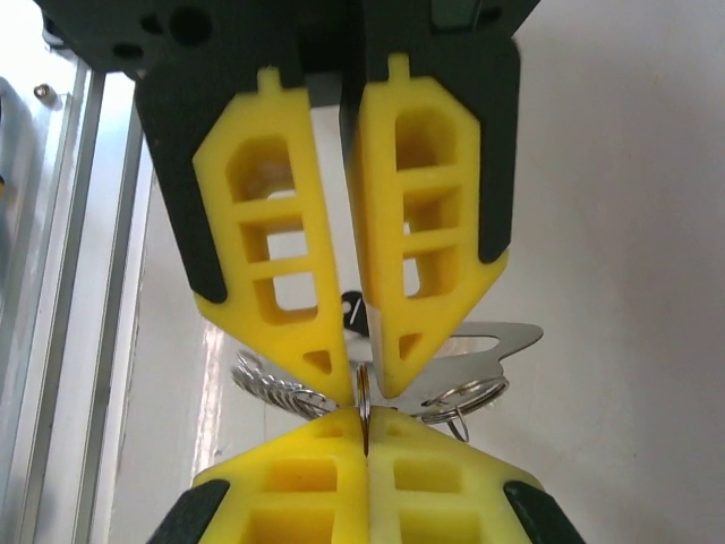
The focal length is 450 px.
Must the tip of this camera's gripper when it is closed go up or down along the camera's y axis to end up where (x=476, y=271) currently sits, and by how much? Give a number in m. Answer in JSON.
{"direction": "up", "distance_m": 0.034}

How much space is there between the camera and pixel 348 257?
0.821 feet

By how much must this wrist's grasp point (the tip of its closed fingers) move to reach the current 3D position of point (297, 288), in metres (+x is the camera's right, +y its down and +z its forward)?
(-0.036, -0.024, 0.154)

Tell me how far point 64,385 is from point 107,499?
0.066 meters

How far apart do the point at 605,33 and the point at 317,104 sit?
0.246 meters

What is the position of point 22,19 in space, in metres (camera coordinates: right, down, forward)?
(-0.220, -0.164, 0.288)

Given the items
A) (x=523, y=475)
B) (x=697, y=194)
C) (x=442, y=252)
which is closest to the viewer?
(x=523, y=475)

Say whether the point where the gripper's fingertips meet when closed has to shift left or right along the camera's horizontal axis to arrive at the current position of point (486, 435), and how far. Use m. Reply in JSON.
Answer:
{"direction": "right", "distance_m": 0.064}

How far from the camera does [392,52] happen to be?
0.070m

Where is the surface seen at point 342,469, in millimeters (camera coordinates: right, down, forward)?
(-3, 30, 67)

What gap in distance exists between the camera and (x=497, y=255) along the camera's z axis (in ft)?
0.277

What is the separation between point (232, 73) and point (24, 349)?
258 mm

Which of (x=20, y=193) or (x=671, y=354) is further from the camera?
(x=20, y=193)

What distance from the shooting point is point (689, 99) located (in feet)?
0.853

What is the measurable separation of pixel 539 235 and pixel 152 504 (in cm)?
25.4

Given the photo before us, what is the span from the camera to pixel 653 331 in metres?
0.236

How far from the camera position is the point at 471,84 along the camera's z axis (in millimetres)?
74

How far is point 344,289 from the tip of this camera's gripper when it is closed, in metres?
0.156

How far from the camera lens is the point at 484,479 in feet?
0.208

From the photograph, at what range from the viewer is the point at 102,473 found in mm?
234

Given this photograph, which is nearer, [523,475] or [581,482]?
[523,475]

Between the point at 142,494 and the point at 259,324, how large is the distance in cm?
20.8

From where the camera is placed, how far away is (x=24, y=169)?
26.7cm

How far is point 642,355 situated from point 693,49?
0.188m

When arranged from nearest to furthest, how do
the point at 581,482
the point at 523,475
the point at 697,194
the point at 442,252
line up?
the point at 523,475, the point at 442,252, the point at 581,482, the point at 697,194

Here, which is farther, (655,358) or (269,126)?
(655,358)

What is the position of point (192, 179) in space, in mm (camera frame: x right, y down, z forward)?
(-27, -15, 72)
